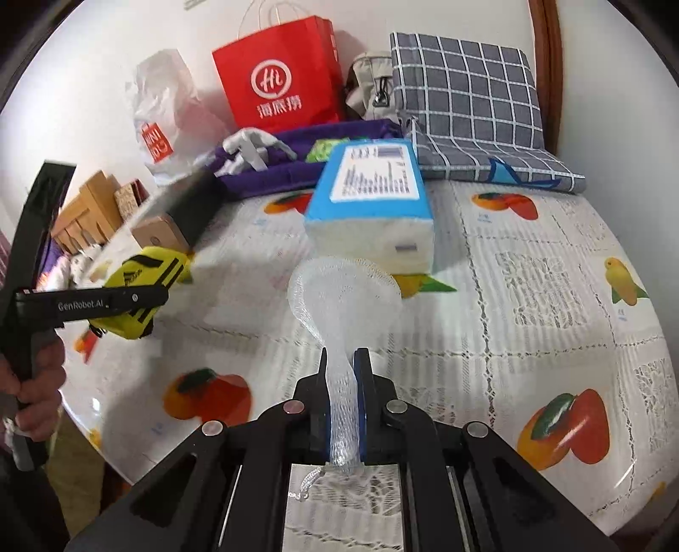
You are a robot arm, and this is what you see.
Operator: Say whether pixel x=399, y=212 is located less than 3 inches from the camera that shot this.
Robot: No
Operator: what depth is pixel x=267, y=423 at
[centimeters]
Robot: It's roughly 6.7 centimeters from the lens.
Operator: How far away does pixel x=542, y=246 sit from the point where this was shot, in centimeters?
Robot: It's about 19.7 centimeters away.
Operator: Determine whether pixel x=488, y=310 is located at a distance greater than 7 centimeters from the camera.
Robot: Yes
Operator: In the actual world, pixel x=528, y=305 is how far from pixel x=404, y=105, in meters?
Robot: It's about 0.348 meters.
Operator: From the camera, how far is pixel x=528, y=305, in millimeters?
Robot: I'd estimate 161 millimeters.
